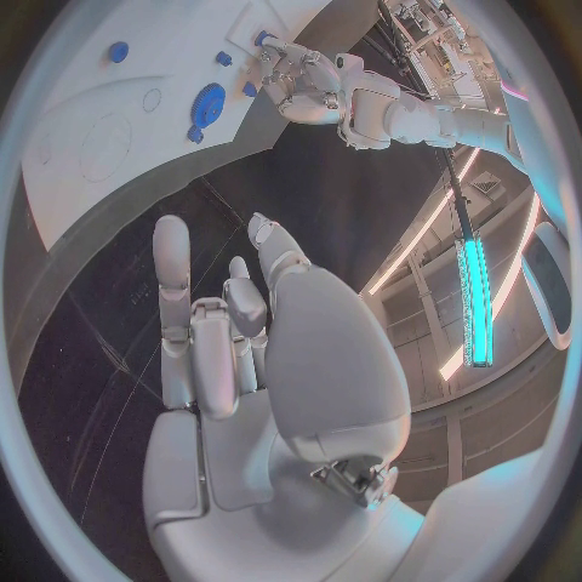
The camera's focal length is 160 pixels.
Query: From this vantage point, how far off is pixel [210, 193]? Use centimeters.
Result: Approximately 80.7 cm
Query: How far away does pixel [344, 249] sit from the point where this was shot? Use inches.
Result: Approximately 46.5 in
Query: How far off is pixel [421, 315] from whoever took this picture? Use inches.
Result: Approximately 86.1 in
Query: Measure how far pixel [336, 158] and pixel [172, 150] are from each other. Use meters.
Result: Approximately 0.990 m
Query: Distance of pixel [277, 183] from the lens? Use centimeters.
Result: Approximately 93.6 cm
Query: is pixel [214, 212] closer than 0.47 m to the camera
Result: No
